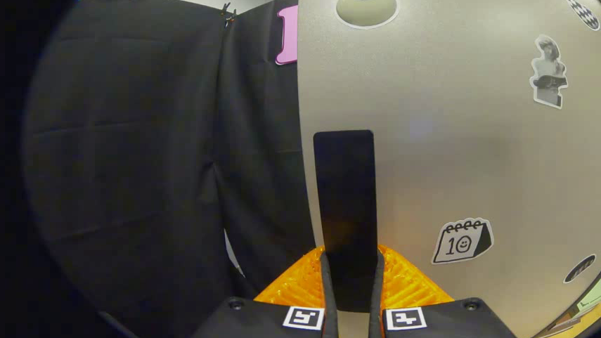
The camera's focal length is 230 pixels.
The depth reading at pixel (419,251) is 142 mm.
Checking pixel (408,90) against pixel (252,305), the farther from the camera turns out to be pixel (408,90).
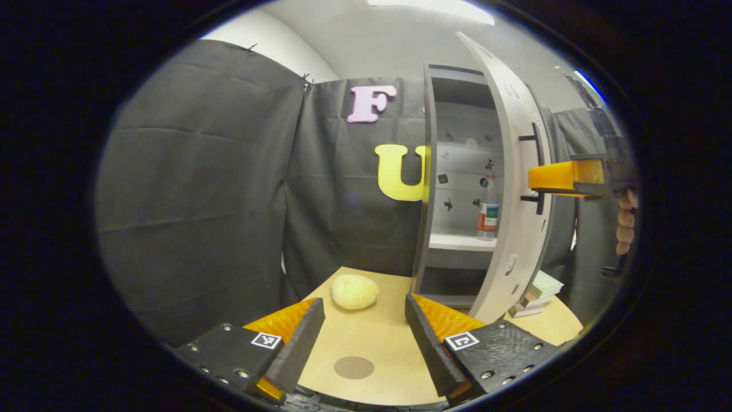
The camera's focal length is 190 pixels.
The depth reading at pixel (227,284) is 684 mm.
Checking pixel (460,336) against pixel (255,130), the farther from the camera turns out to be pixel (255,130).
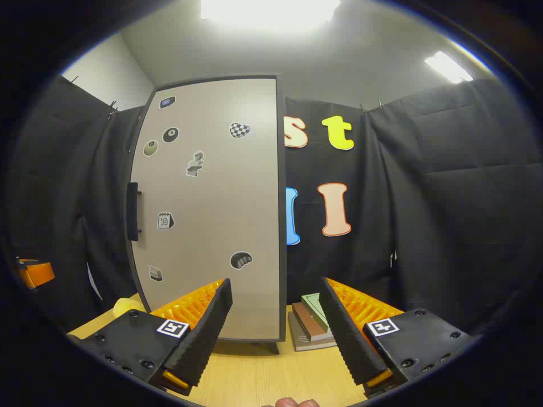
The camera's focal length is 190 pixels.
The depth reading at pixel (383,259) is 750 mm.
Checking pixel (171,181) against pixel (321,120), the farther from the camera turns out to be pixel (321,120).
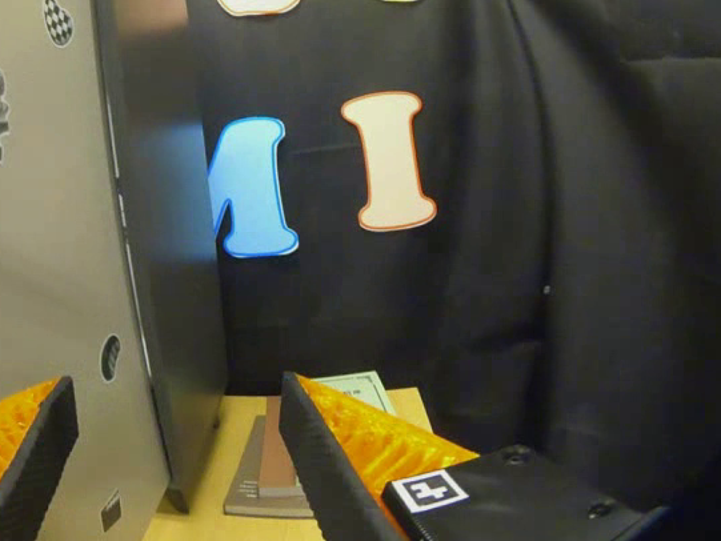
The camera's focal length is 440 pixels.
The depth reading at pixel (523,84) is 839 mm.
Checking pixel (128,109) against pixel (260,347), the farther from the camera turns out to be pixel (260,347).
